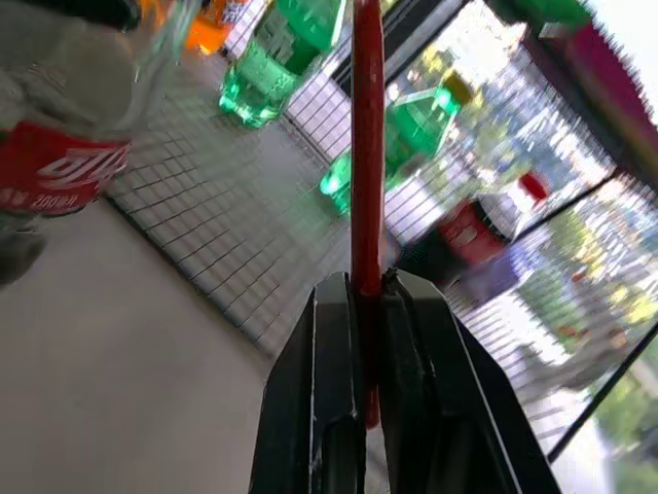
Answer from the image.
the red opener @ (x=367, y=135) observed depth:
3 inches
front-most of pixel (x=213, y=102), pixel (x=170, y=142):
Pixel (x=170, y=142)
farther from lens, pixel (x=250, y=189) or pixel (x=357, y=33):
Pixel (x=250, y=189)
